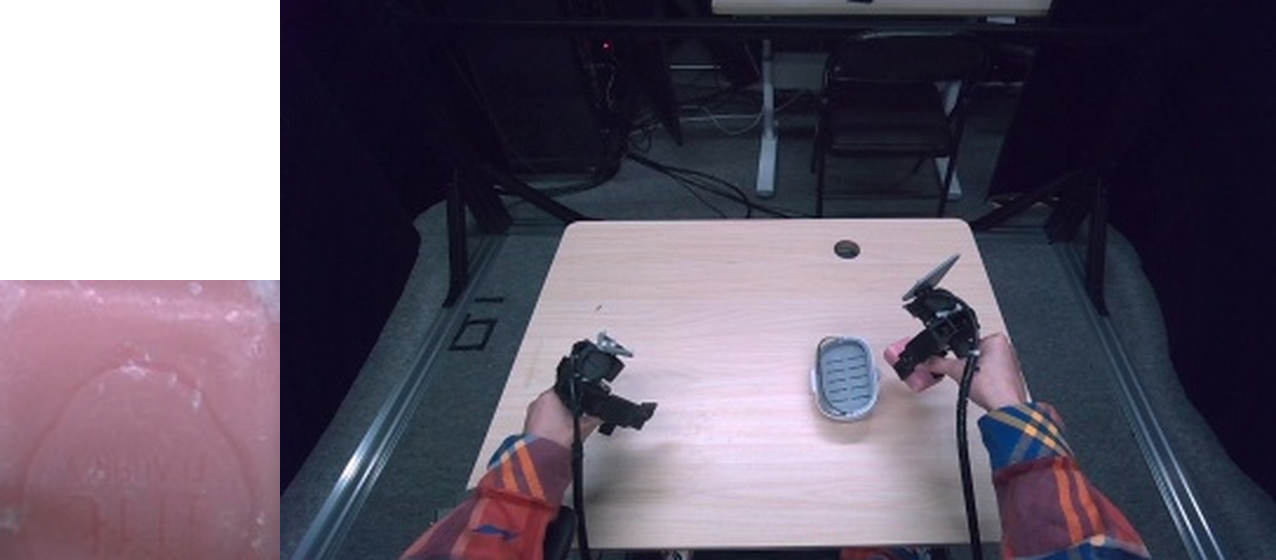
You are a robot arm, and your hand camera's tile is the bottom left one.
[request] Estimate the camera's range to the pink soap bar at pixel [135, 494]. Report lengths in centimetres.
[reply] About 7.8 cm.
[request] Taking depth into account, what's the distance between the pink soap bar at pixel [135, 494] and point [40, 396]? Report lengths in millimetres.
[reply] ~17 mm
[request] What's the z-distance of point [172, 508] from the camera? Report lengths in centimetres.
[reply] It's about 7.9 cm away.
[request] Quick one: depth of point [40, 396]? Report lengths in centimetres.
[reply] Around 7.7 cm.
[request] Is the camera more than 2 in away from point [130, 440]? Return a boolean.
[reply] True
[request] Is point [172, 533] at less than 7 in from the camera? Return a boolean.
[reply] True
